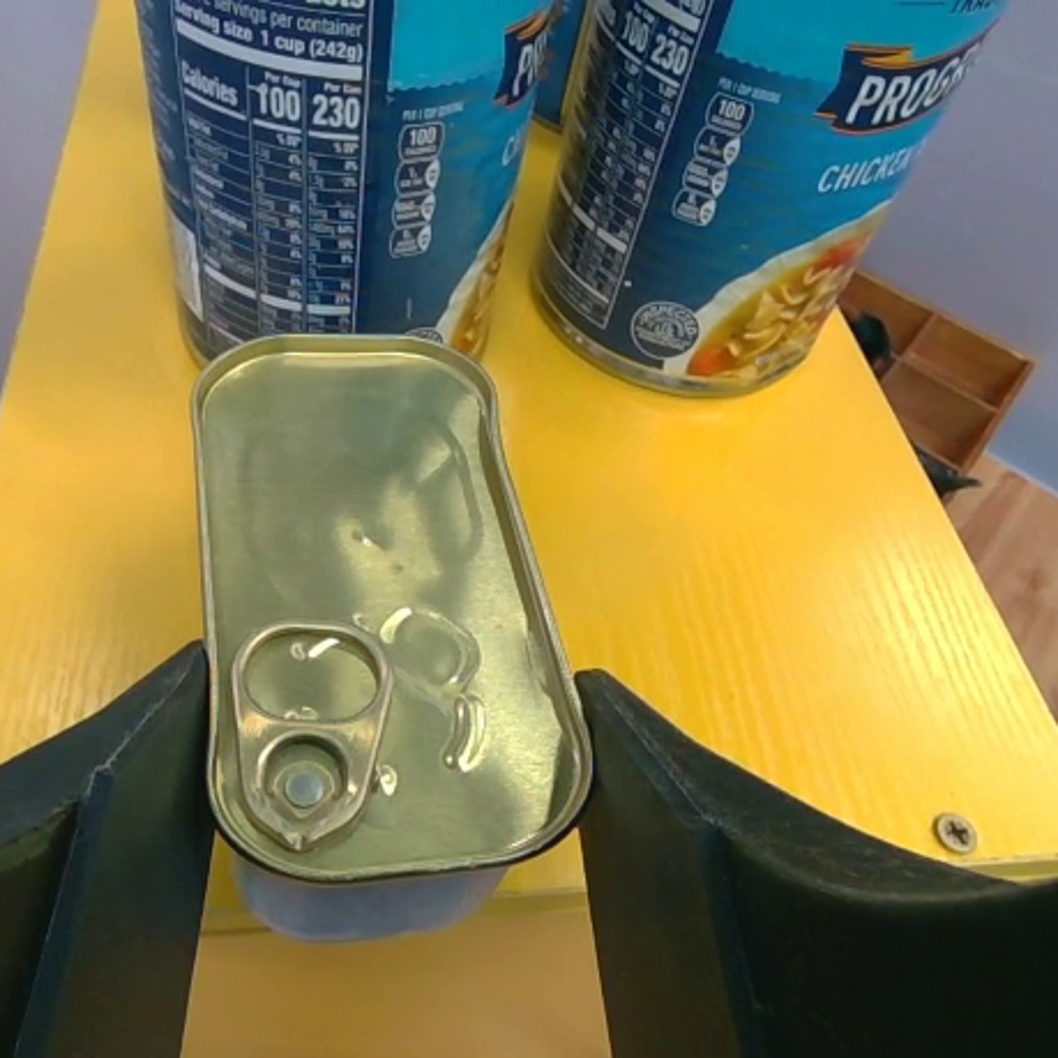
<question>Which is nearer to the camera, would you say: the yellow counter located at <764, 579> or the flat golden tin located at <376, 579>? Use a full sentence.</question>
<answer>Depth-wise, of the yellow counter located at <764, 579> and the flat golden tin located at <376, 579>, the nearer is the flat golden tin.</answer>
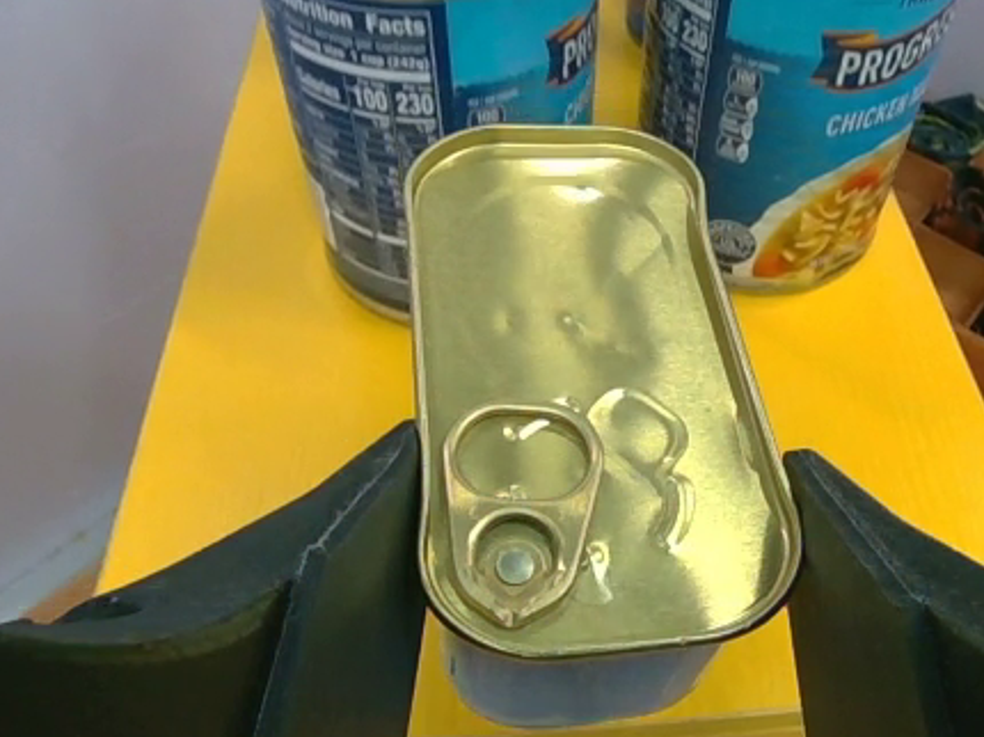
<question>Which is nearer to the camera, would you say: the yellow counter located at <250, 381> or the flat golden tin located at <586, 381>? Use a full sentence.</question>
<answer>Depth-wise, of the yellow counter located at <250, 381> and the flat golden tin located at <586, 381>, the nearer is the flat golden tin.</answer>
